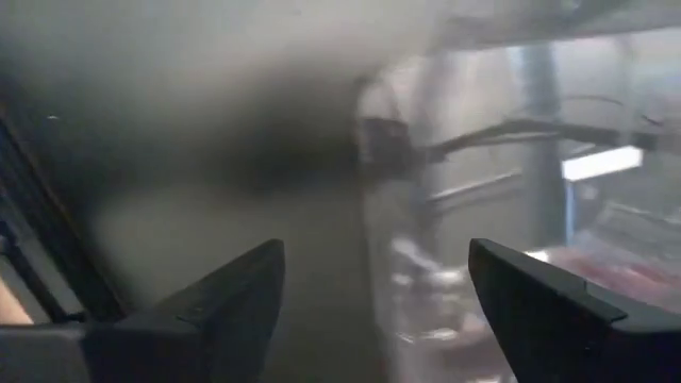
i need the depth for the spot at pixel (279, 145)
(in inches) 5.9 in
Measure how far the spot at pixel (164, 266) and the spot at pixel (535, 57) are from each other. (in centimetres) 19.6 cm
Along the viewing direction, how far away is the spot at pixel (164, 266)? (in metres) 0.162 m
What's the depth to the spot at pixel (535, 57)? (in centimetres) 15.4 cm
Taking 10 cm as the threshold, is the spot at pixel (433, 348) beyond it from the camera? Yes
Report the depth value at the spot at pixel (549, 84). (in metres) 0.158 m
